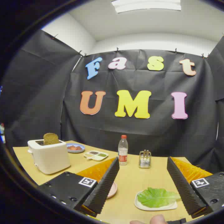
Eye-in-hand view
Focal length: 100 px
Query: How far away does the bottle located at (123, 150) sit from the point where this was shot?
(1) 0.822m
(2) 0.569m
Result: (2) 0.569m
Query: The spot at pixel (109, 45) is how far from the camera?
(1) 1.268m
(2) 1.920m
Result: (1) 1.268m
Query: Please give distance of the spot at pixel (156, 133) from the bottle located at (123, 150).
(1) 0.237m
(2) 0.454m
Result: (2) 0.454m
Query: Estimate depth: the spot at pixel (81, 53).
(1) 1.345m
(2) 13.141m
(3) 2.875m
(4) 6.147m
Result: (1) 1.345m
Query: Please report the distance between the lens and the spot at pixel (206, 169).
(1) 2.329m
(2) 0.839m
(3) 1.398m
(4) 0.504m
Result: (4) 0.504m
